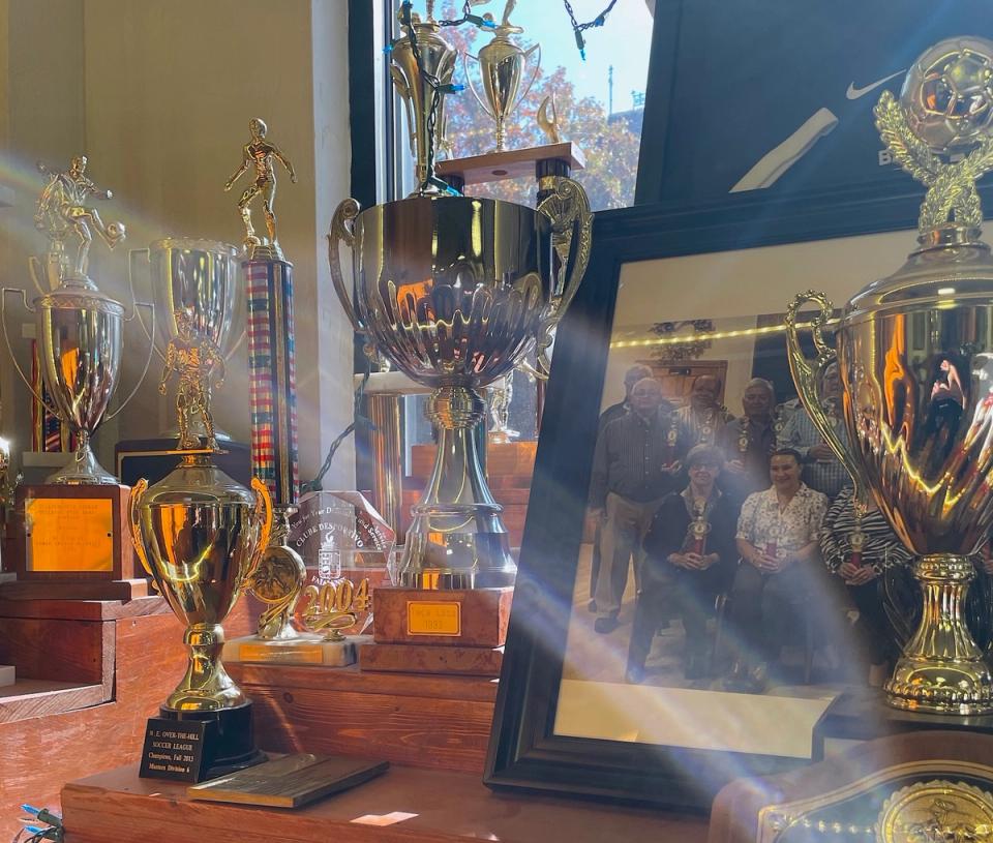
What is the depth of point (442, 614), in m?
0.882
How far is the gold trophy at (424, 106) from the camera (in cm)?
99.5
